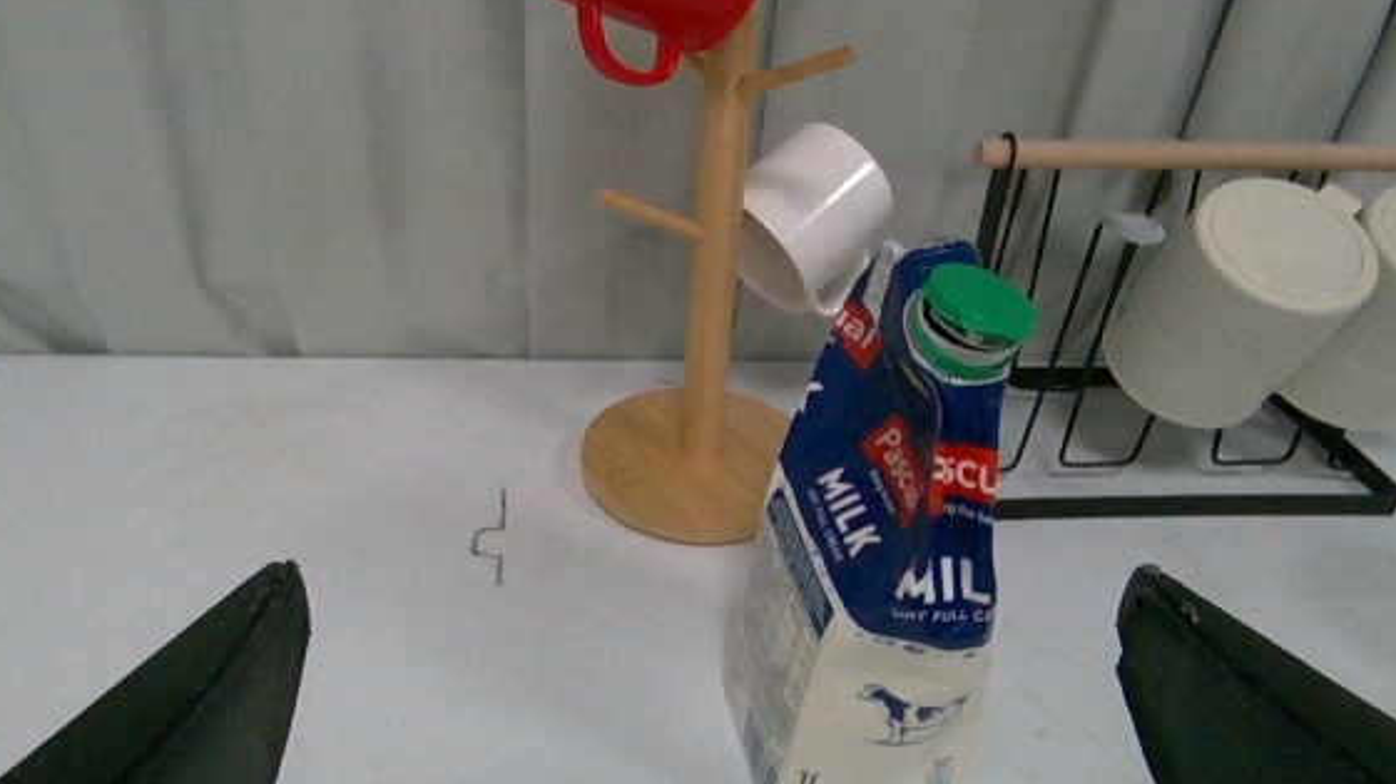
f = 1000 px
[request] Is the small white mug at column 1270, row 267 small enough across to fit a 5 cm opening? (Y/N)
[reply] N.
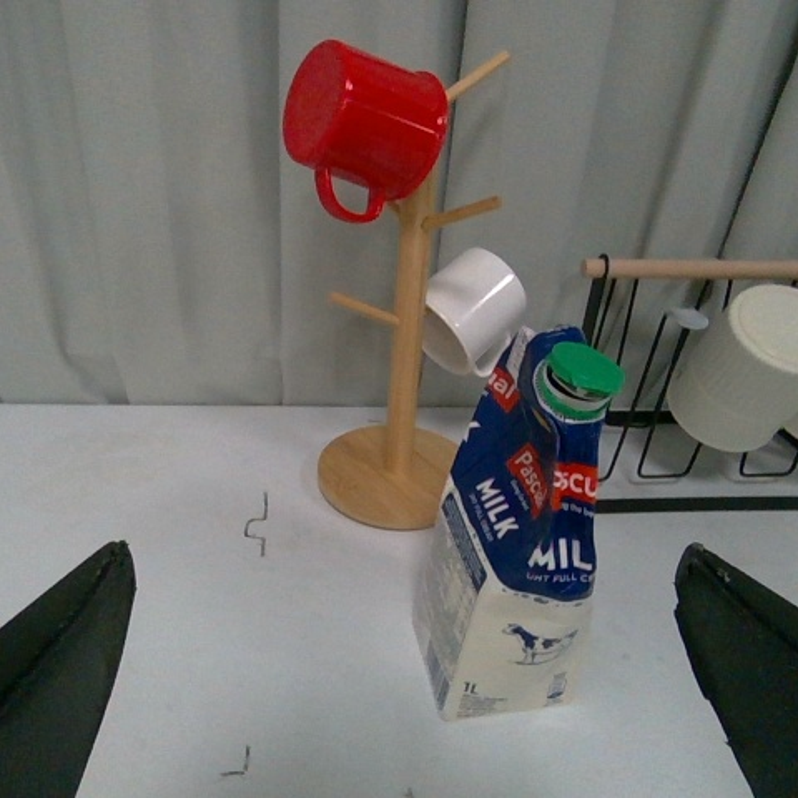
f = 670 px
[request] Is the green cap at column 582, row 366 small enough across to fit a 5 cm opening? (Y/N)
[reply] Y.
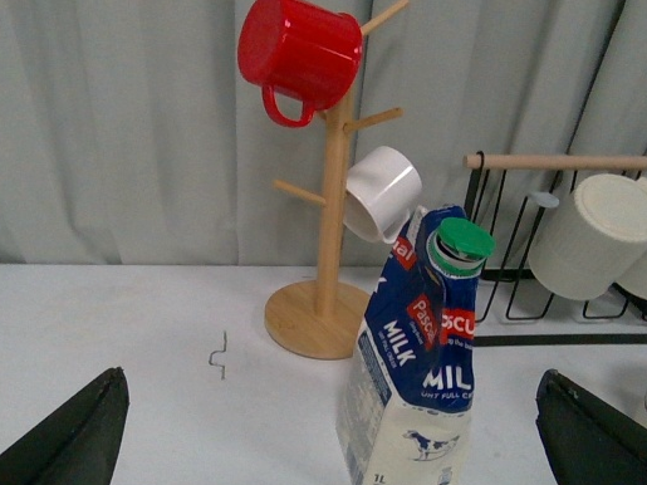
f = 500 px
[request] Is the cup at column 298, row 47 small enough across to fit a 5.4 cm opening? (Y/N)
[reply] N.
